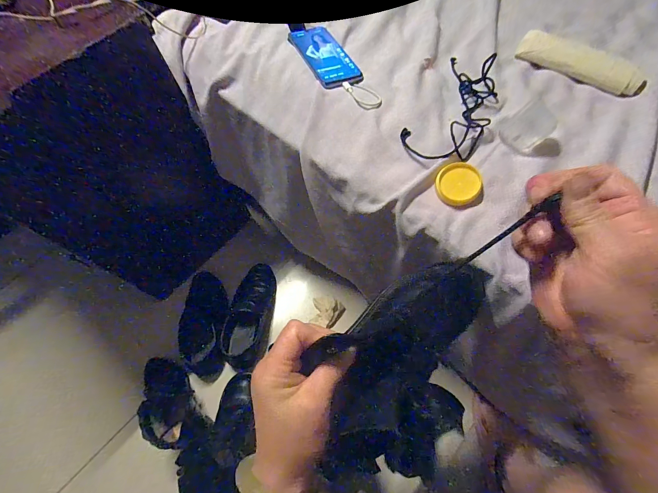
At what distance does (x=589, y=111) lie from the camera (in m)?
0.454

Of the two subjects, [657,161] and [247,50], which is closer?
[657,161]

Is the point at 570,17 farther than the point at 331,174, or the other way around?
the point at 570,17

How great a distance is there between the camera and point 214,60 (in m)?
0.553

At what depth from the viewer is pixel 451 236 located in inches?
15.60

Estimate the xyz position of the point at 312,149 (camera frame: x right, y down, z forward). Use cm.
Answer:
(-2.6, -15.0, 47.9)

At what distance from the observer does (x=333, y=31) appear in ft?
1.850

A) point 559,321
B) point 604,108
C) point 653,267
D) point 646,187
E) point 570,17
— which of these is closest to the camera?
point 653,267

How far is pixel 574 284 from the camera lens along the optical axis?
191 millimetres

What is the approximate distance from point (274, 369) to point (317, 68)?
47.3cm

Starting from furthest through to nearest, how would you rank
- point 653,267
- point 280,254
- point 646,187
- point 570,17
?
point 280,254, point 570,17, point 646,187, point 653,267

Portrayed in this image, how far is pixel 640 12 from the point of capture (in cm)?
57.2

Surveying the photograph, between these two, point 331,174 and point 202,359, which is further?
point 202,359

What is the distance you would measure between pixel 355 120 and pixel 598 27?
517 mm

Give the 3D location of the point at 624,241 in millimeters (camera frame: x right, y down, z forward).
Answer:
(165, -3, 173)

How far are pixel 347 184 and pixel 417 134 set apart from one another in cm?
12.1

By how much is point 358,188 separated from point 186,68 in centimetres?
41.0

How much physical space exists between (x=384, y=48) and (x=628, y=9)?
480 millimetres

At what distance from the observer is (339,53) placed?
0.529 metres

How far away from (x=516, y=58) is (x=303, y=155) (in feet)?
1.268

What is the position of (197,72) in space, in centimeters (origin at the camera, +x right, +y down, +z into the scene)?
(-24.2, -31.9, 56.7)

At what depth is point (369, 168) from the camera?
0.451 metres

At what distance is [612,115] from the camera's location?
43.3 centimetres
